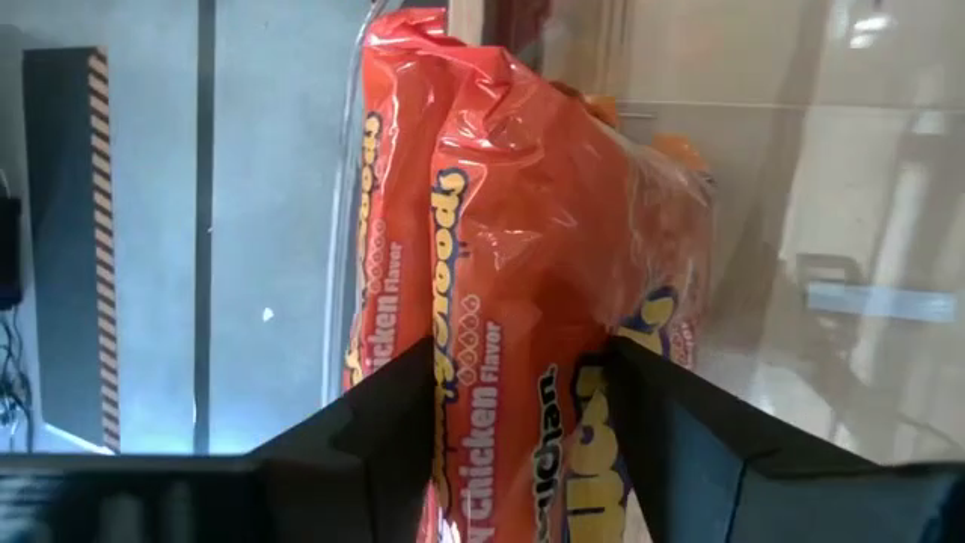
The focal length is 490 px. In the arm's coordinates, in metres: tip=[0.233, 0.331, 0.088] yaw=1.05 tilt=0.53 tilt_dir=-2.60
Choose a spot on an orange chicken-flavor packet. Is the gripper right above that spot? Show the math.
Orange chicken-flavor packet: at (513, 302)
Going straight down, the gripper lands at: (531, 361)
Gap right in the picture ≈ 0.009 m (measured parallel to the ground, though from here the point appears left of the landing spot)
Gap up in the picture ≈ 0.018 m
Picture right, in the arm's axes = (cos(yaw), sin(yaw)) = (cos(1.05), sin(1.05)) = (0.498, 0.867)
Picture up, in the arm's axes = (-sin(yaw), cos(yaw)) = (-0.867, 0.498)
Move = gap right · picture right + gap up · picture up = 0.009 · (0.498, 0.867) + 0.018 · (-0.867, 0.498) = (-0.011, 0.017) m
New position = tip + move = (0.233, 0.331) + (-0.011, 0.017) = (0.222, 0.348) m
Length of the move = √((-0.011)² + 0.017²) = 0.02025 m
Lined up (within 0.02 m)? 0.02025 ≥ 0.02, so no
